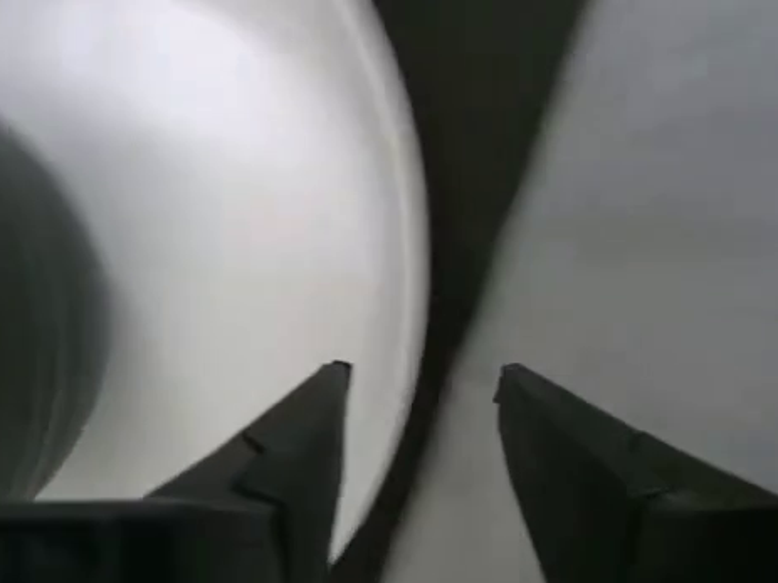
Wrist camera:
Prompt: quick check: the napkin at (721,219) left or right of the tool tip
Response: right

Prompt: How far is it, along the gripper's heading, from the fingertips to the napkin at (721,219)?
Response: approx. 0.027 m

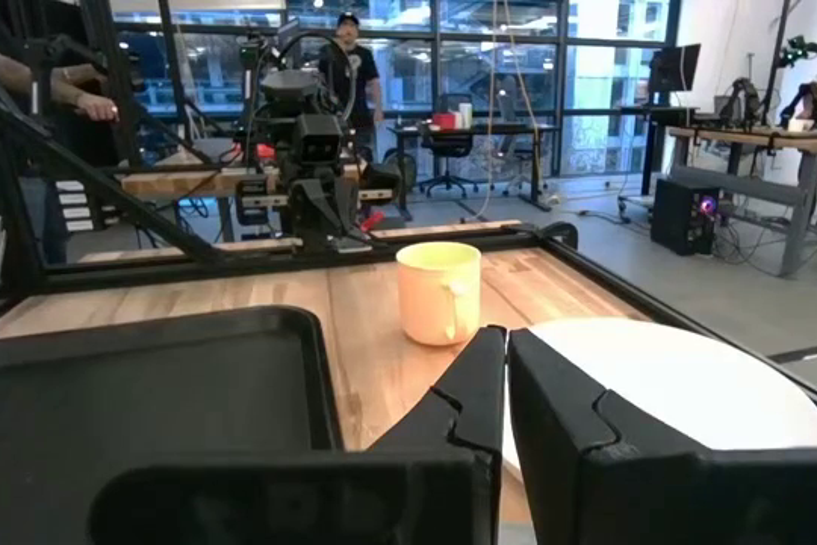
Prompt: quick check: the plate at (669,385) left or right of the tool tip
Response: right

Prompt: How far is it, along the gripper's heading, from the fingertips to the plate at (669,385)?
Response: approx. 0.278 m

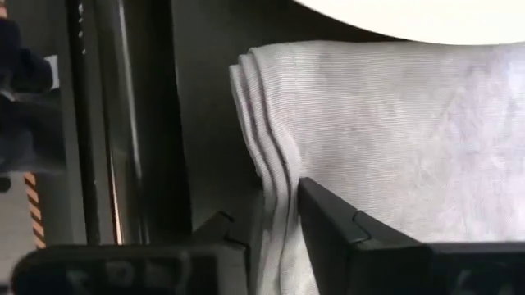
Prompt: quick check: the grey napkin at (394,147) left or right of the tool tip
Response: right

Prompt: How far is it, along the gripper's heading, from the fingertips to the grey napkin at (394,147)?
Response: approx. 0.011 m

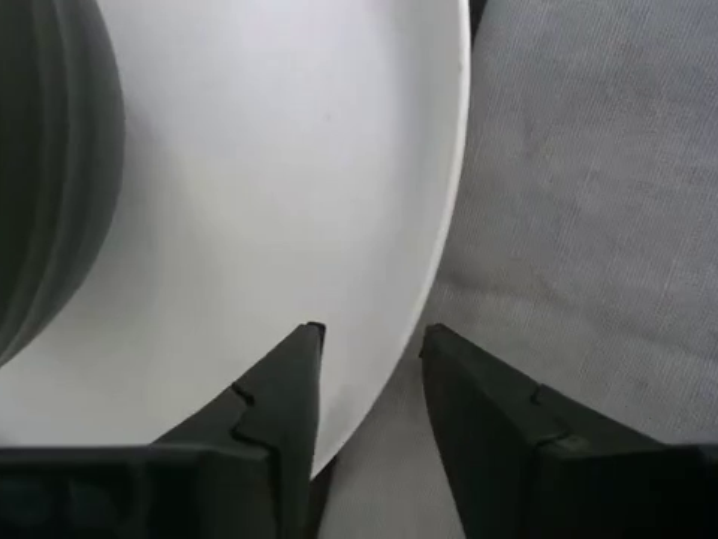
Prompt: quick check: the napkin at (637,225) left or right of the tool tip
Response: right

